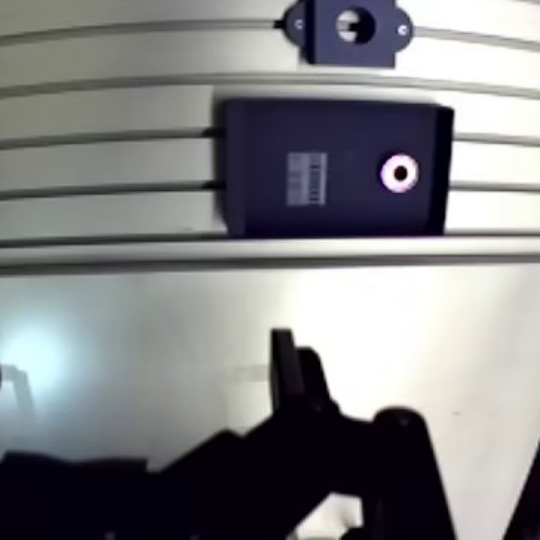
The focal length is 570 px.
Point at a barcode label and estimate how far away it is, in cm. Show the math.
Location: (304, 163)
Edge pixels: (307, 153), (307, 205)
Span in the image = 205 - 153 = 52 px
Real span ≈ 4.9 cm
Depth = focal length * real span / span in the image = 570 * 4.9 / 52 = 53.7 cm
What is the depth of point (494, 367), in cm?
60.6
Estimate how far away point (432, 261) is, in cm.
55.9
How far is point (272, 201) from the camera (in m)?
0.528
